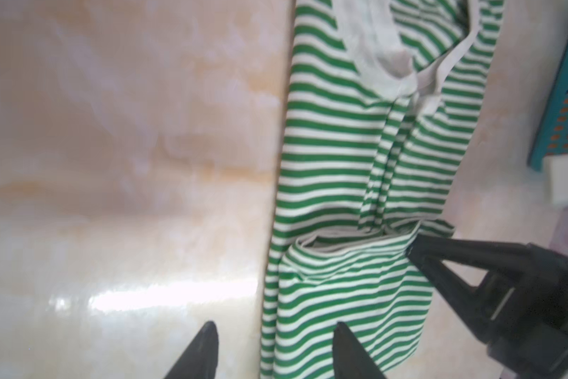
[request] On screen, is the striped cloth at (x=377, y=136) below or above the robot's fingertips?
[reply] above
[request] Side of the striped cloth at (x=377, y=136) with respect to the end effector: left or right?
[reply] right
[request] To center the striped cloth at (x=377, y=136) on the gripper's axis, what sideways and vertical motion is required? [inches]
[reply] right 3 in / up 2 in
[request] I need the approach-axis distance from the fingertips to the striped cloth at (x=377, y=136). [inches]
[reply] 4 in
